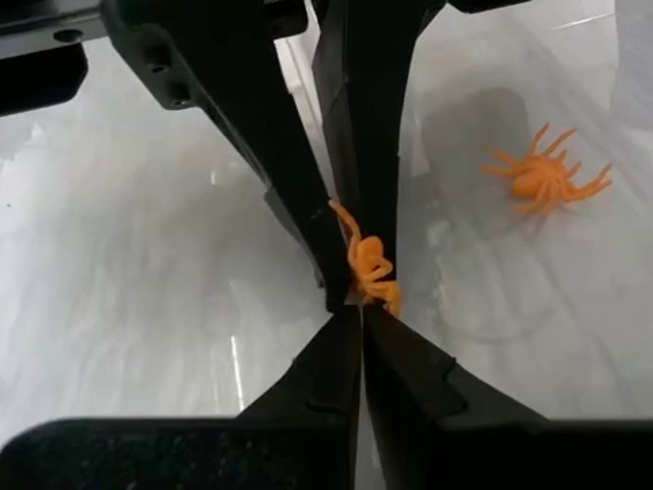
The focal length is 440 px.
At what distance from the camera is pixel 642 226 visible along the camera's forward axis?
116mm

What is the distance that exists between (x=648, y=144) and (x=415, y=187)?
0.070 meters

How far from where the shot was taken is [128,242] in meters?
0.133

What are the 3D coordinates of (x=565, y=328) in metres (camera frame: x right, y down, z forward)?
(0.056, 0.020, 0.104)

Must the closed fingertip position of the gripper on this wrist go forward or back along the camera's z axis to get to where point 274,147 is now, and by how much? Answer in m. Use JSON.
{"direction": "back", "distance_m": 0.017}

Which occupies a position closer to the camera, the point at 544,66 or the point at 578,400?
the point at 578,400

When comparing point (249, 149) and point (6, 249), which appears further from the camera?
point (6, 249)

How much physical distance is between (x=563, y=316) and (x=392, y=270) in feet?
0.140

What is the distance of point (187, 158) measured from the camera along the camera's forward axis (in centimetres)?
15.0

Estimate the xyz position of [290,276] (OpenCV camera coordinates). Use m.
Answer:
(-0.010, 0.009, 0.120)

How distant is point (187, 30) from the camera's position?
8.1 cm

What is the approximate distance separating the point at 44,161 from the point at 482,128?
15.4 centimetres

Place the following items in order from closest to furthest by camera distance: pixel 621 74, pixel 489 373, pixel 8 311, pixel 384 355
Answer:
pixel 384 355 → pixel 489 373 → pixel 8 311 → pixel 621 74

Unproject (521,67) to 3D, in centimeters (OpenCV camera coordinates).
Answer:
(6.8, -6.2, 15.5)

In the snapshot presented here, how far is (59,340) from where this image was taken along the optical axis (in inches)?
4.64

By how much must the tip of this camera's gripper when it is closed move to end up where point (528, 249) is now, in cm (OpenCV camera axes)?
(4.4, -1.9, 0.7)

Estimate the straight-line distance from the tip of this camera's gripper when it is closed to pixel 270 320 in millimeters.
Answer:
24

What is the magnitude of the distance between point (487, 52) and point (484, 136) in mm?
44

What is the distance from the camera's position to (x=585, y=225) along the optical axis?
0.118m

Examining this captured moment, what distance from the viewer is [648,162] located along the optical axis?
0.417 feet

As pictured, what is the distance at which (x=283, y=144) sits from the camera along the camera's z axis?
9.3 cm

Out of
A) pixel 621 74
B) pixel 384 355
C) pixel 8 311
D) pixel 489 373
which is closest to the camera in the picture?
pixel 384 355

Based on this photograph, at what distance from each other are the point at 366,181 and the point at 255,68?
0.033m

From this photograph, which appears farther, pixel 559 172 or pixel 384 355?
pixel 559 172

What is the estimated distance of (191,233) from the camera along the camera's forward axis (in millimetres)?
132

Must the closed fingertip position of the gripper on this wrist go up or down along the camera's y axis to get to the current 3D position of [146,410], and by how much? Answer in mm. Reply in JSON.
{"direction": "down", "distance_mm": 20}

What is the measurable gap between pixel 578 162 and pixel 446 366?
0.294ft
